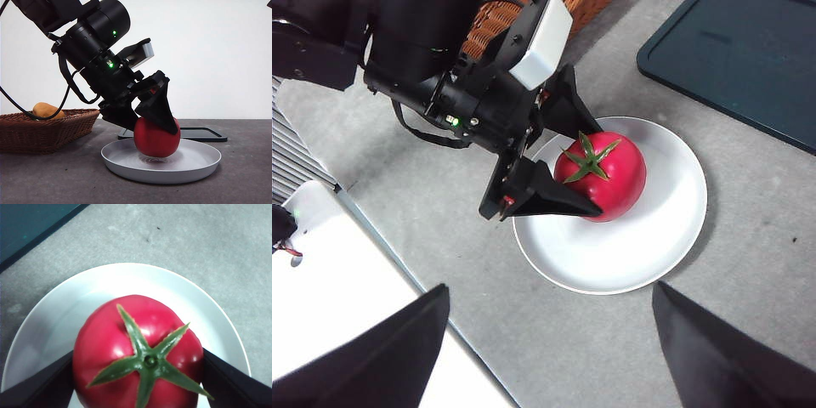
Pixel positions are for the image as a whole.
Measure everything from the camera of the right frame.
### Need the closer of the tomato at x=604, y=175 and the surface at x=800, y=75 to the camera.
The tomato at x=604, y=175.

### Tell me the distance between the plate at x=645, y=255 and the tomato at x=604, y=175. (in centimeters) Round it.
Approximately 9 centimeters.

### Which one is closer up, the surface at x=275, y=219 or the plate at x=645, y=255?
The plate at x=645, y=255.

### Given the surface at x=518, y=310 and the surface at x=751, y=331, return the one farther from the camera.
The surface at x=518, y=310.

